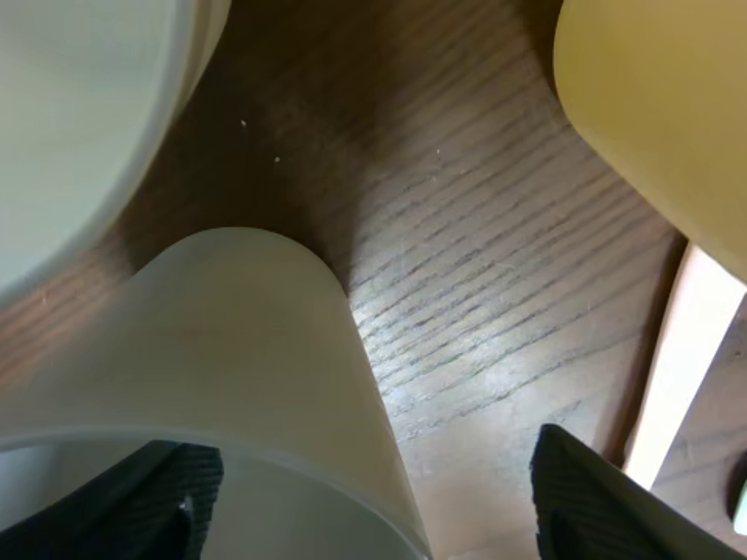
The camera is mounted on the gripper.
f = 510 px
left-right and up-down from the gripper axis to the yellow cup near [713, 91] (centimeters; use signs: + is right and down):
[+3.9, -6.7]
